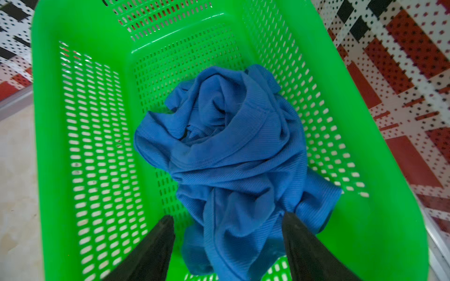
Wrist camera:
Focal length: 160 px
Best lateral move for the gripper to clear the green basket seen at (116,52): right.
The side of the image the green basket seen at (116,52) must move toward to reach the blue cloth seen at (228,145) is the right.
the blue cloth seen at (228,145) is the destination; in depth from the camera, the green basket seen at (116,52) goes closer
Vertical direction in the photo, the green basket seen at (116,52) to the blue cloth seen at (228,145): down.
